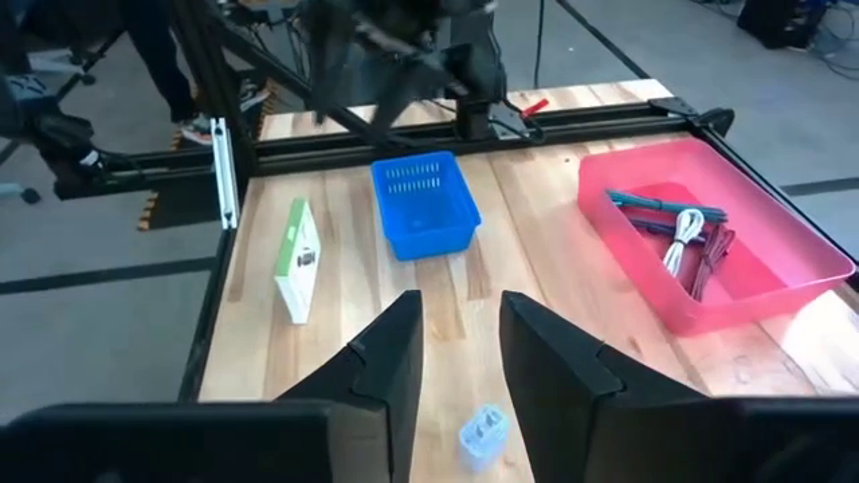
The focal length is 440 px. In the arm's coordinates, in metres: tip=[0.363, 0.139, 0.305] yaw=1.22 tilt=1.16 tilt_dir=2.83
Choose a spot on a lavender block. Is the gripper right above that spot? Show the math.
Lavender block: pixel (485, 432)
Where the gripper would land: below the image
Error right in the image ≈ 0.013 m
Error up in the image ≈ 0.079 m
Image right, in the arm's axes = (cos(yaw), sin(yaw)) = (cos(1.22), sin(1.22)) = (0.344, 0.939)
Image up, in the arm's axes = (-sin(yaw), cos(yaw)) = (-0.939, 0.344)
Move = error right * image right + error up * image up = 0.013 * (0.344, 0.939) + 0.079 * (-0.939, 0.344) = (-0.070, 0.039) m
Goal = tip + move = (0.363, 0.139) + (-0.070, 0.039) = (0.293, 0.178) m
Length of the move = sqrt((-0.070)^2 + 0.039^2) = 0.080 m
Lined up (within 0.02 m)? 0.080 >= 0.02, so no
